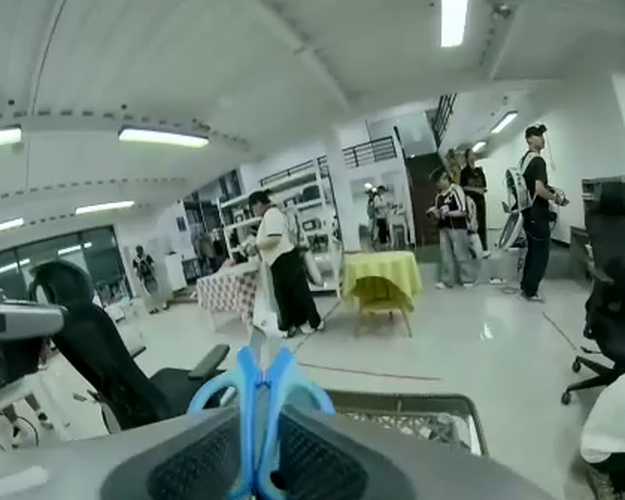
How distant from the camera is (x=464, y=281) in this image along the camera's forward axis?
2915mm

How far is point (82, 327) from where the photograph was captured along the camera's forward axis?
0.363 meters

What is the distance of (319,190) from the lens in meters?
3.136

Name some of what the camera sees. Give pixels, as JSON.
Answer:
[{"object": "scissors", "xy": [263, 402]}]

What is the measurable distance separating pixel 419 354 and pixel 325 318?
1224 millimetres

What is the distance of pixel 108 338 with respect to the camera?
404 mm

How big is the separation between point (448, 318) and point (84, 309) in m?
2.677

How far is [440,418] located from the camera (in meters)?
0.388

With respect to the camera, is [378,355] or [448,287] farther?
[448,287]

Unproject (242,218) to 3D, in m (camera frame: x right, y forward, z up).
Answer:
(-1.221, 3.894, 0.585)

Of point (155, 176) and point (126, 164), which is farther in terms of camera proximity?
point (155, 176)

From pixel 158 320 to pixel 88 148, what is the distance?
339.8cm

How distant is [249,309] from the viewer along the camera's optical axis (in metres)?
2.295

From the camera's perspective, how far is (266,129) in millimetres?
3641

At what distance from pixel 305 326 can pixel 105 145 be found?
348.0cm

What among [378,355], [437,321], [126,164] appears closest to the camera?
[378,355]

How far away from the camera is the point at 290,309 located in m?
2.295

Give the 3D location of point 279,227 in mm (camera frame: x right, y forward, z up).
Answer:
(-288, 2022, 205)
